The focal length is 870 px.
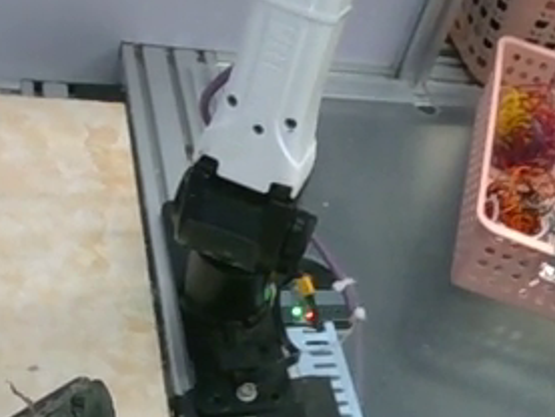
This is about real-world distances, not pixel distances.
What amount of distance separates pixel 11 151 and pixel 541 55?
1.653 feet

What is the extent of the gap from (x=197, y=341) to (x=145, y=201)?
5.83 inches

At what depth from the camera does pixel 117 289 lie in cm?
64.1

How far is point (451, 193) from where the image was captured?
0.808 meters

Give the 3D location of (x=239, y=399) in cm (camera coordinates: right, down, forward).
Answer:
(-2.5, 13.1, 58.5)

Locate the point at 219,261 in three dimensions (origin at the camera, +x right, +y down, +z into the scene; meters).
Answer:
(-0.038, 0.036, 0.581)

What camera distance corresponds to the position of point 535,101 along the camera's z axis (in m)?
0.847

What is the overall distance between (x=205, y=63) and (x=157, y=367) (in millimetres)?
357

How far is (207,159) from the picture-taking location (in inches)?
20.75

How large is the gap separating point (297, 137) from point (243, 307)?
0.154 metres

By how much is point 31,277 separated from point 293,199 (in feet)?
0.721

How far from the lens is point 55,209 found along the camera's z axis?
2.244ft

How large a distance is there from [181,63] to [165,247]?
0.783 feet

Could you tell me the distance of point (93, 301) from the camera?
24.73 inches

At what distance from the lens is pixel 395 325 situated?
2.212 feet

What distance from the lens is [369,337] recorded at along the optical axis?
2.164 feet

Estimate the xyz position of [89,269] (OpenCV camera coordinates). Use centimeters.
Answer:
(-13.8, 4.6, 65.0)

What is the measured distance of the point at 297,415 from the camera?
0.591 metres
